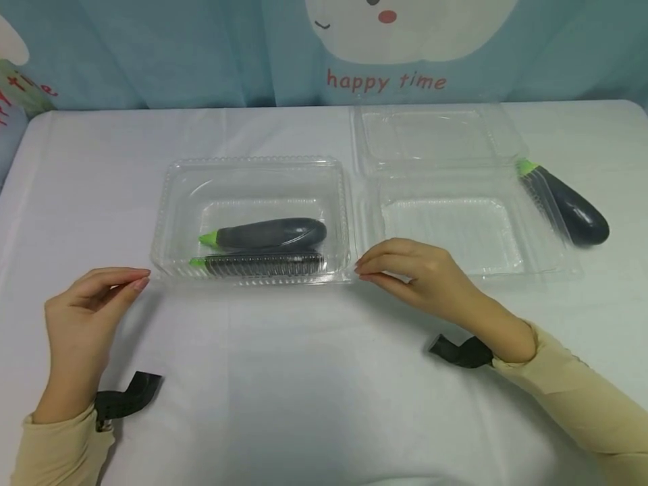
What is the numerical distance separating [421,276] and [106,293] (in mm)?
314

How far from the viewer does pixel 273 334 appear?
0.374m

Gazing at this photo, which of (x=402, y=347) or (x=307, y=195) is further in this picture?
(x=307, y=195)

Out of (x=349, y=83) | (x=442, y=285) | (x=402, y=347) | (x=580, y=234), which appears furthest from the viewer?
(x=349, y=83)

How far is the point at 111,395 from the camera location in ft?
0.983

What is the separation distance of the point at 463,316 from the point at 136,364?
13.93 inches

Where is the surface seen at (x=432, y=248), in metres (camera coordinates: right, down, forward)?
(0.098, 0.006, 0.288)

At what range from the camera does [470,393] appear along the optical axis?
14.08 inches

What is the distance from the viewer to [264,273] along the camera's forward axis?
40.3 cm

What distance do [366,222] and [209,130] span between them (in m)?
0.297

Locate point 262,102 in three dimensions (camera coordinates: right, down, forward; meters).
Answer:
(-0.101, -0.254, 0.507)

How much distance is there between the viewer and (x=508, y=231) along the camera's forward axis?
0.439 m

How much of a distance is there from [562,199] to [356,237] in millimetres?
280

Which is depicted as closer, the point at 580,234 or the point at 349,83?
the point at 580,234

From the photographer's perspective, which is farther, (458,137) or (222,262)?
(458,137)

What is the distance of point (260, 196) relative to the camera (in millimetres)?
443

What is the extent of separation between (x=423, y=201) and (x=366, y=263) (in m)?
0.196

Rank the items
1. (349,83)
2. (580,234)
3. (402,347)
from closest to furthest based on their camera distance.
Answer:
(402,347)
(580,234)
(349,83)

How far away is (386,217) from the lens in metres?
0.442

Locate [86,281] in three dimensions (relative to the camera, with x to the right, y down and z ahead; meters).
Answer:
(-0.216, 0.039, 0.278)

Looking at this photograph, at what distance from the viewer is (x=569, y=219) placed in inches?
16.67

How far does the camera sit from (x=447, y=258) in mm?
290

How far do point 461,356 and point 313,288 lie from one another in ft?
0.608
